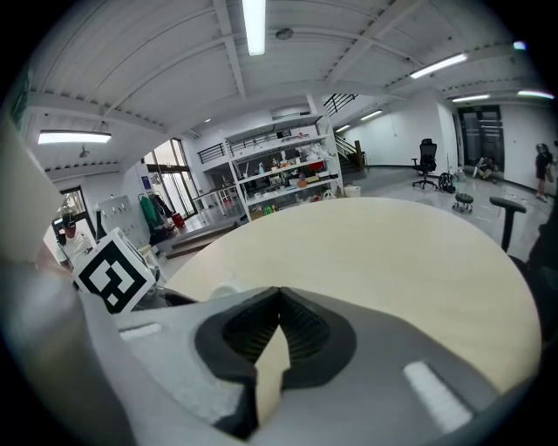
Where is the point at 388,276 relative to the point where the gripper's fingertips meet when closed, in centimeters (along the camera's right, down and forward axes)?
(22.2, 5.5, 10.0)

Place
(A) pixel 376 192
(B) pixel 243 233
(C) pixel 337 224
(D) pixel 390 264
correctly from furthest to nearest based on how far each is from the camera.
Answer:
(A) pixel 376 192
(B) pixel 243 233
(C) pixel 337 224
(D) pixel 390 264

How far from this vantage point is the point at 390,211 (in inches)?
16.31

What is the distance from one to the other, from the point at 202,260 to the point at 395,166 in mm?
6671

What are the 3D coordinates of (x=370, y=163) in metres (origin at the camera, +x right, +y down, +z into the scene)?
(4.079, -2.702, 5.003)

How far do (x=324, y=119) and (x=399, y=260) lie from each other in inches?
114.45

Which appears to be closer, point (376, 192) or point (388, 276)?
point (388, 276)

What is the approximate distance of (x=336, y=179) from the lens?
237.3cm

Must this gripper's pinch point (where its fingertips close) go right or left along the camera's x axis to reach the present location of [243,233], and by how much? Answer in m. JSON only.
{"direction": "left", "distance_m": 0.170}

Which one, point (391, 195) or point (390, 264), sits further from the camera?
point (391, 195)

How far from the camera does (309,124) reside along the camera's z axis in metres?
2.38

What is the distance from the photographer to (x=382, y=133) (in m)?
3.80

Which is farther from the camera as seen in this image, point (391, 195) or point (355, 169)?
point (355, 169)

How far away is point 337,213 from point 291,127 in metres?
2.70

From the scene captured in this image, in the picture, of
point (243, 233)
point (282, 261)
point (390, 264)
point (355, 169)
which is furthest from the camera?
point (355, 169)

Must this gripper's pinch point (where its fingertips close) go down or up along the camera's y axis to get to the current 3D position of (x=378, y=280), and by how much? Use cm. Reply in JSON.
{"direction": "down", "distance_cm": 6.2}

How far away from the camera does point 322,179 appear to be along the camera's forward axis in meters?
2.37

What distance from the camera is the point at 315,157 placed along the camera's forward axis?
2.25m

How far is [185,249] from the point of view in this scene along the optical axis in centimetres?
246.5

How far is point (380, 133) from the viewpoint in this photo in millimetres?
3861

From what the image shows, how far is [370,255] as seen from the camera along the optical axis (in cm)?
27.6

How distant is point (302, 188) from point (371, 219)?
2.05 m

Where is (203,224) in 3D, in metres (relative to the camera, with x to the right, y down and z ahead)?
(-2.180, 0.055, 3.388)

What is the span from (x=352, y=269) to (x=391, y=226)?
0.22 metres

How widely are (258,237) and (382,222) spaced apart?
1.522ft

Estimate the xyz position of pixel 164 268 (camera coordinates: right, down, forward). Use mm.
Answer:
(-2437, 974, 2121)

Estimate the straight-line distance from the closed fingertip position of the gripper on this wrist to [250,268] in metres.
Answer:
0.28
